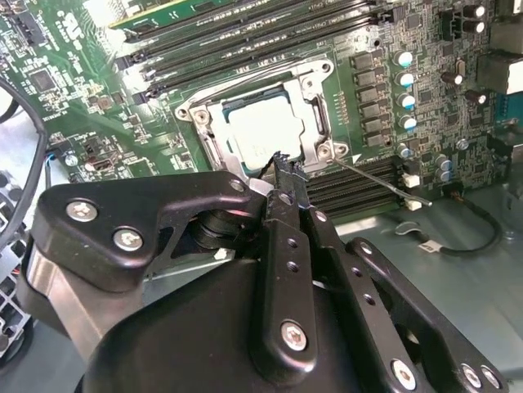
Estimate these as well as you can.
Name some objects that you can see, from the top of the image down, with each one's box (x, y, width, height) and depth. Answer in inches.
green motherboard: [0, 0, 503, 213], 7.9 in
black cable: [0, 76, 48, 175], 7.3 in
black cable: [440, 193, 63, 64], 7.8 in

